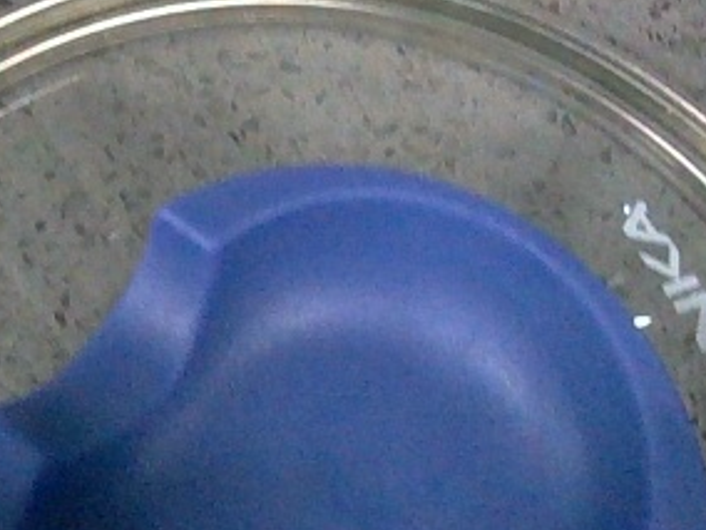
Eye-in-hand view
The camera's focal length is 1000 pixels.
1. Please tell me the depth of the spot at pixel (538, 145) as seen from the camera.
156 mm
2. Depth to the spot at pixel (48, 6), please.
147 mm
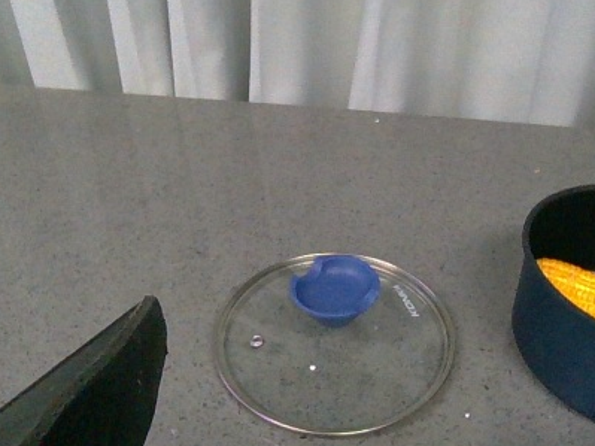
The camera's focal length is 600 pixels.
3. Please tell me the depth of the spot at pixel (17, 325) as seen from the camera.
457 mm
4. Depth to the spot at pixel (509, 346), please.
419 mm
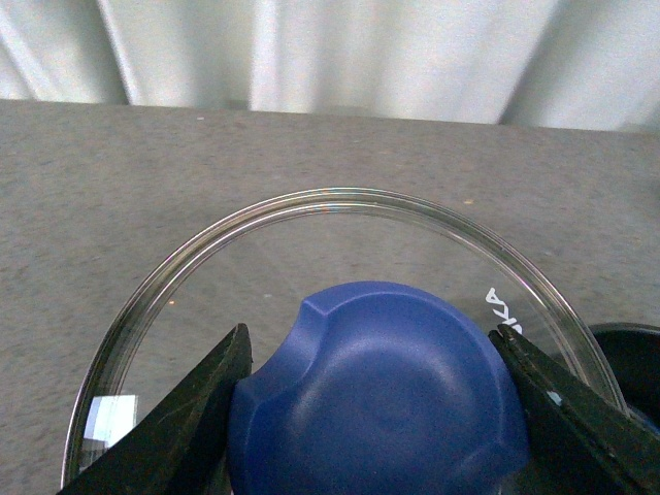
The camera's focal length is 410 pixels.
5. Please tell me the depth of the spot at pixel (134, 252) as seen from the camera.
339 mm
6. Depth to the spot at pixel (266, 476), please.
75 mm
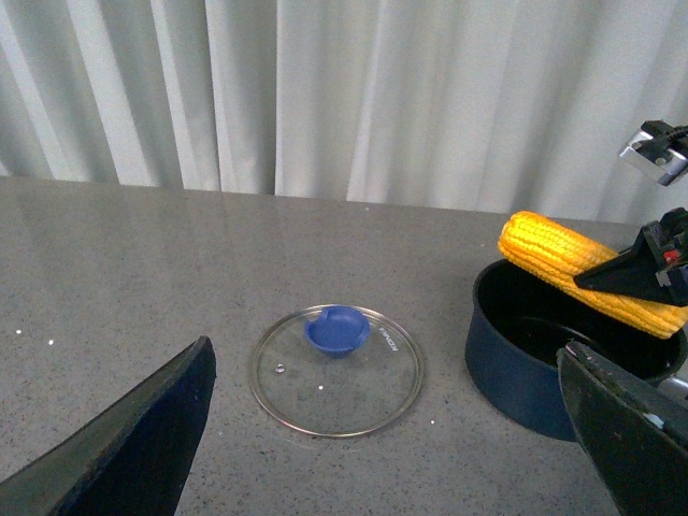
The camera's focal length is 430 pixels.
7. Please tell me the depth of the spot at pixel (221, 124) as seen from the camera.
691 mm
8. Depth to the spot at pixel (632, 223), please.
737 mm
